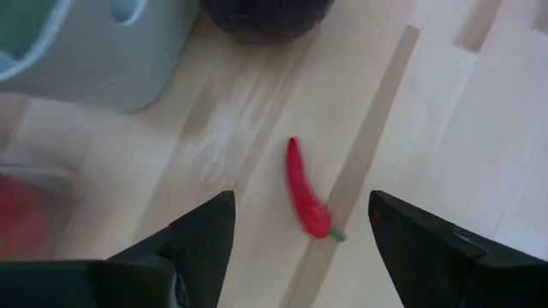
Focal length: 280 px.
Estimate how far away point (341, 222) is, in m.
0.154
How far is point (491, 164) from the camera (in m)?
0.153
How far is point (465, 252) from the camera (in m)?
0.060
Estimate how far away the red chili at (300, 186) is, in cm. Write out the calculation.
Real span ≈ 4.8 cm
Endpoints: (285, 154), (325, 237)
Apparent span = √((325 - 285)² + (237 - 154)²) = 92 px
Distance = focal length × real span / apparent span = 280 × 4.8 / 92 = 14.6 cm
